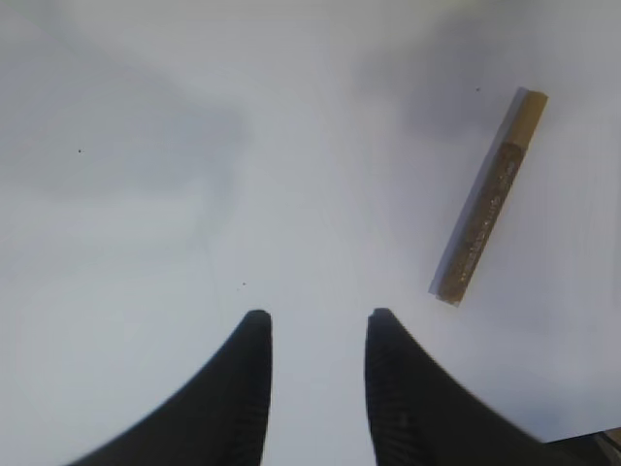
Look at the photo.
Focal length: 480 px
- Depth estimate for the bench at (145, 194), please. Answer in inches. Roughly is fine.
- The bench at (145, 194) has a depth from the camera of 10 in.
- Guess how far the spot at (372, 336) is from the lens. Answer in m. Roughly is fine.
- The camera sees the spot at (372, 336) at a depth of 0.10 m.
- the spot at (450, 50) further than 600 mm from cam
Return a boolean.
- false
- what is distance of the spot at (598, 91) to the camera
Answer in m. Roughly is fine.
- Looking through the camera, the spot at (598, 91) is about 0.28 m away.
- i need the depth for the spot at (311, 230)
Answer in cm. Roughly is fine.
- The z-distance from the camera to the spot at (311, 230) is 27 cm.
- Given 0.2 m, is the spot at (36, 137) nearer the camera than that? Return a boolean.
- false
